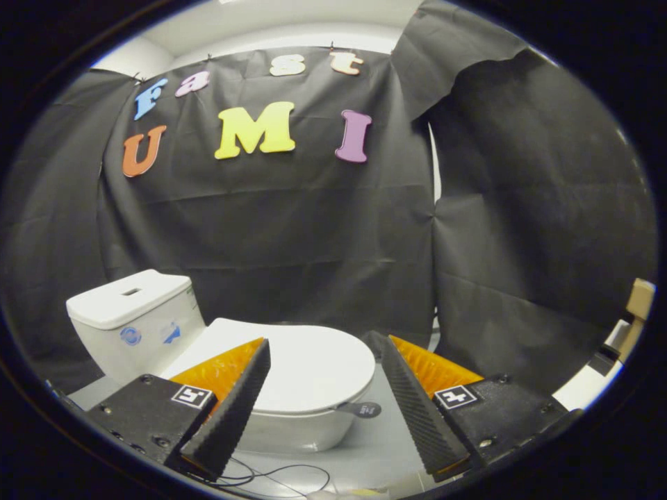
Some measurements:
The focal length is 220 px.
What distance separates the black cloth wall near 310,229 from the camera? approx. 1060 mm
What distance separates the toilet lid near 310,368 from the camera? approx. 399 mm
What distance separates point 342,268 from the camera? approx. 1128 mm
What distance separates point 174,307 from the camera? approx. 446 mm
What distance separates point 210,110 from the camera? approx. 818 mm
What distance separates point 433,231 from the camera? approx. 990 mm
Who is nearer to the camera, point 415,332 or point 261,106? point 261,106
